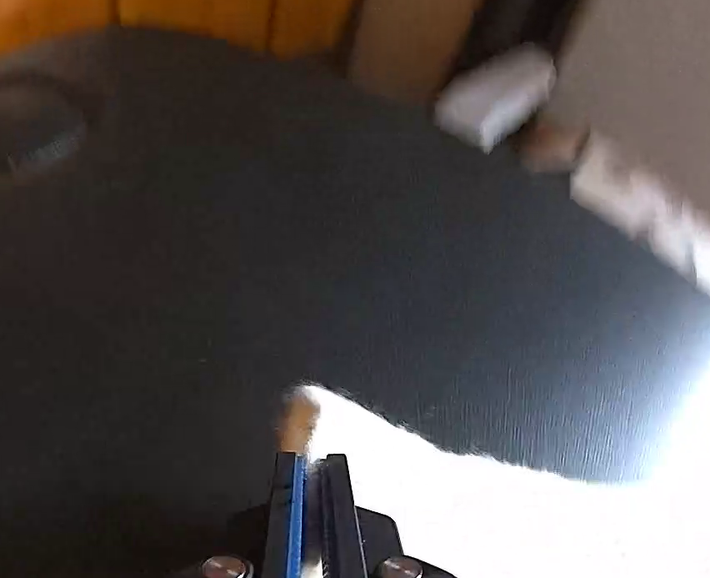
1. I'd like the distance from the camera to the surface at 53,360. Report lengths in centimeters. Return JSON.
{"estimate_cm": 18.0}
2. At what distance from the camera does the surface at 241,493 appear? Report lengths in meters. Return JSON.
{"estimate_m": 0.162}
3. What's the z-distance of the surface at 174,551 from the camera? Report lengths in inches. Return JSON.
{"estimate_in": 5.5}
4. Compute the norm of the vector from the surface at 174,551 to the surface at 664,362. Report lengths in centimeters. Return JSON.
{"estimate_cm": 27.9}
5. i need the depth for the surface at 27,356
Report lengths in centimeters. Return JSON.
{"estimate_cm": 17.7}
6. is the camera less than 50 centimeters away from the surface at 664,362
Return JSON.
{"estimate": true}
